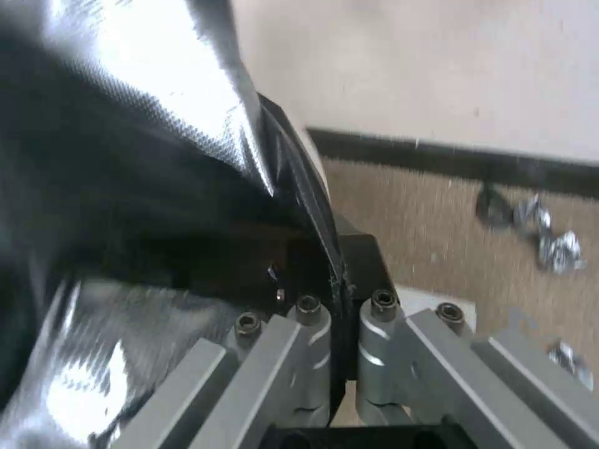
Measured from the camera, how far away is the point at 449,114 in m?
0.431

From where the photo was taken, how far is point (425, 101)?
16.84 inches

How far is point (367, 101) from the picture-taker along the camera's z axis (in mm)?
458

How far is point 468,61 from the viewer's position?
1.182 ft

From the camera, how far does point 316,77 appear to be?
45.0 cm

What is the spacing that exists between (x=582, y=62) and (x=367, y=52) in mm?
232

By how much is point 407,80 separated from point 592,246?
323 mm

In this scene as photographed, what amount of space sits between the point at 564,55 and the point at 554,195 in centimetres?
19.7

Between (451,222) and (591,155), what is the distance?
0.616ft

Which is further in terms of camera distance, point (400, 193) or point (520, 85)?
point (400, 193)

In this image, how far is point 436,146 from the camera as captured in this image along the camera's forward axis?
48.1 centimetres

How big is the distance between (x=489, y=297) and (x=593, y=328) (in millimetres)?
126

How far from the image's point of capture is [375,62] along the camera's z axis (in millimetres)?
401

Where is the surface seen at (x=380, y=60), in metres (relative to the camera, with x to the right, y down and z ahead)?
(0.107, -0.165, 0.397)

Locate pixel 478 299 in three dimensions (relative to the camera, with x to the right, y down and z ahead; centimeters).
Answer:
(26.4, 8.0, 44.2)

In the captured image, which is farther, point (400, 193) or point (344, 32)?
point (400, 193)

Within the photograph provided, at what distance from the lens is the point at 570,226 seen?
0.439m

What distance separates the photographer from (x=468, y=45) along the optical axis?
346 millimetres

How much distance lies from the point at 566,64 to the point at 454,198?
0.196 meters

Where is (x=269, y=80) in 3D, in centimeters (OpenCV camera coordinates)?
(-4.8, -17.6, 48.0)
